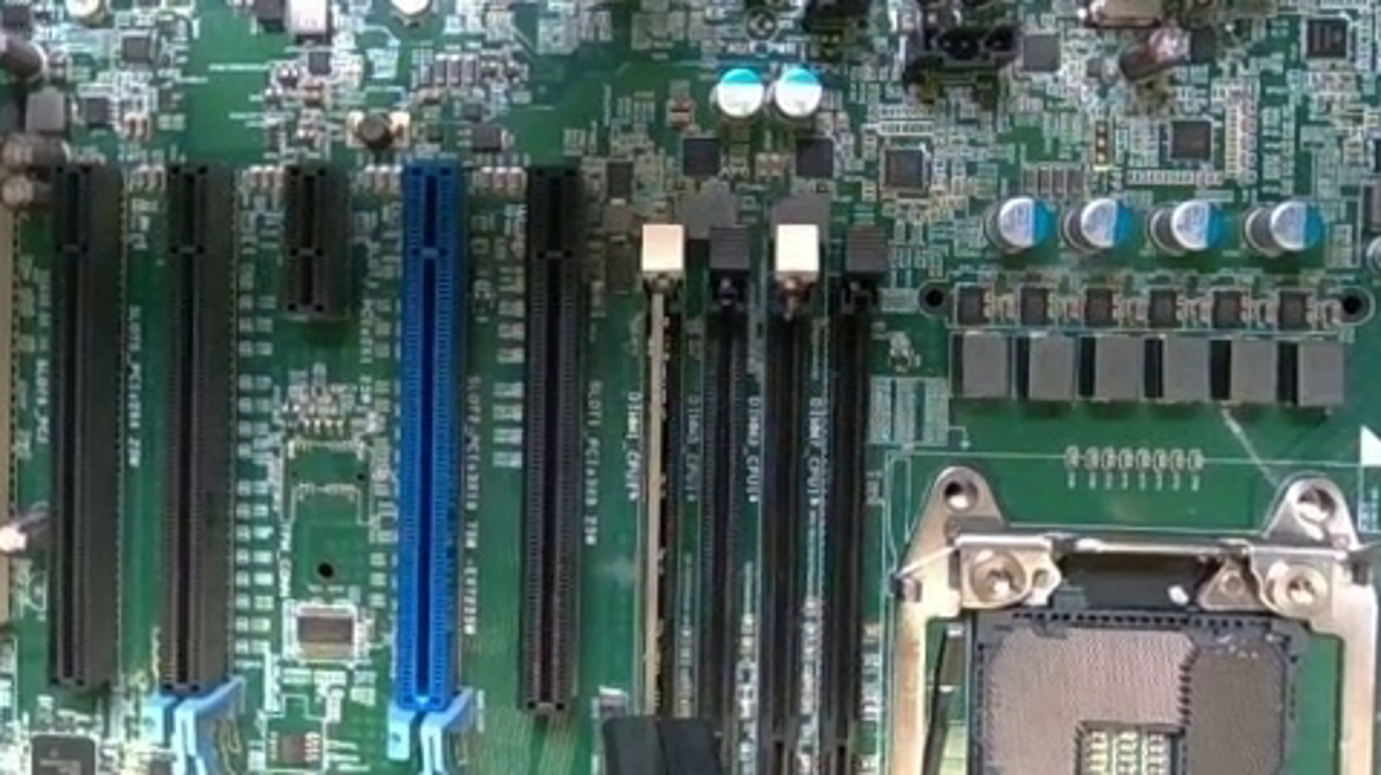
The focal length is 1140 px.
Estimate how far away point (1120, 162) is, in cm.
18.6
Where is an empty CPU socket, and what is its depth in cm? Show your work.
Pixel: (1137, 736)
Opposite edges: (895, 706), (1376, 727)
Size in the image = sqrt((1376 - 895)^2 + (727 - 706)^2) = 481 px
Physical size ≈ 7.7 cm
Distance = focal length * physical size / size in the image = 1140 * 7.7 / 481 = 18.2 cm
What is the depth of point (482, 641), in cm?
19.6
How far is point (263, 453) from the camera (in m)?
0.199
